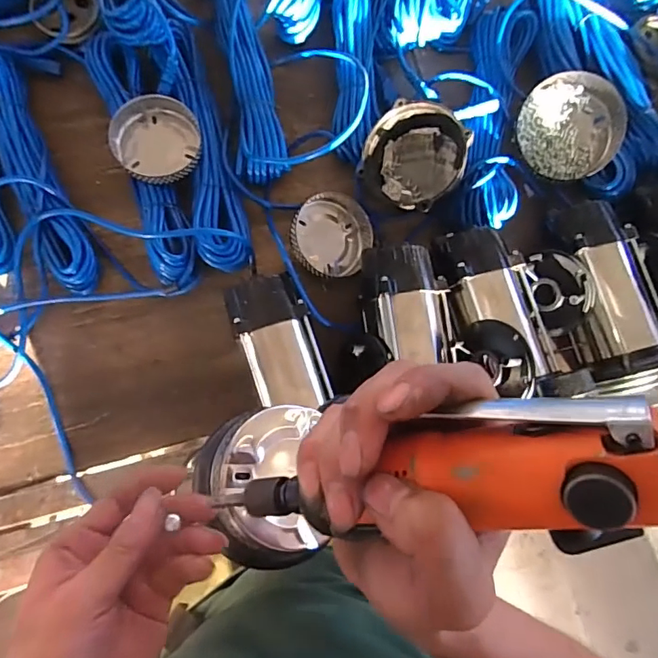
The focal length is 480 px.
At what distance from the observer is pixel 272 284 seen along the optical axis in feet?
1.82

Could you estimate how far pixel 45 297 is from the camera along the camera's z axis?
60.9 centimetres

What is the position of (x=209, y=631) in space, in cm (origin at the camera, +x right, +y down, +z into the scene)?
(-9.5, 23.9, 38.3)

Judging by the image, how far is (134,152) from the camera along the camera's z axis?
2.036ft

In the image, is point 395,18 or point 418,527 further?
point 395,18

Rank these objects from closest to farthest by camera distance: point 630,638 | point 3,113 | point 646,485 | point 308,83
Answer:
point 646,485 → point 3,113 → point 308,83 → point 630,638

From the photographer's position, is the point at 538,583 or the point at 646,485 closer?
the point at 646,485

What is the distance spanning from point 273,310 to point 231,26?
0.40m

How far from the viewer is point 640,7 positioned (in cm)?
75.3

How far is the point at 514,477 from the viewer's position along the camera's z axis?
0.520 feet

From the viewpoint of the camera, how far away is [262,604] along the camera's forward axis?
0.40 metres

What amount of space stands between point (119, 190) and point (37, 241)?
12.9cm

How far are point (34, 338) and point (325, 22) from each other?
0.60 m

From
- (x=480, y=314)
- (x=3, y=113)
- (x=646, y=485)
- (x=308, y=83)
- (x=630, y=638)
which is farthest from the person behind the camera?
(x=630, y=638)

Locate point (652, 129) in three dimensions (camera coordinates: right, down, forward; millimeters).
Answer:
(453, -279, 678)

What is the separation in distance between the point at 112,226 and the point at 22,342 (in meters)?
0.18

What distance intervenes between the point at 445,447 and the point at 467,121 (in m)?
0.61

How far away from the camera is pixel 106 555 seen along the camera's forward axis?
260 millimetres

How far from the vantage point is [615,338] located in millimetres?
572

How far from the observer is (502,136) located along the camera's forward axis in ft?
2.22

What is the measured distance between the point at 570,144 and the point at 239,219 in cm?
46.4

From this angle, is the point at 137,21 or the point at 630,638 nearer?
the point at 137,21

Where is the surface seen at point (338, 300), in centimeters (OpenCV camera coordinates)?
(1.2, -3.7, 63.8)
